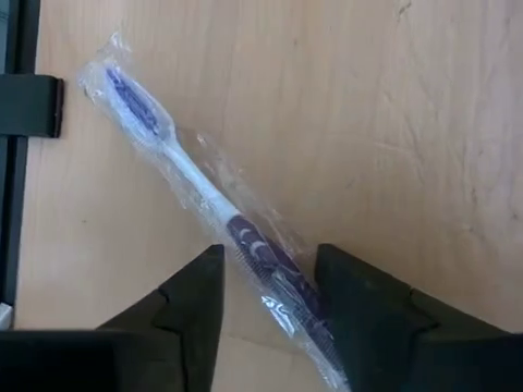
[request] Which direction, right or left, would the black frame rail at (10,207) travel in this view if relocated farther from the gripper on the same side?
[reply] left
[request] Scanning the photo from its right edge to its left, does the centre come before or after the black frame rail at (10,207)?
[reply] before
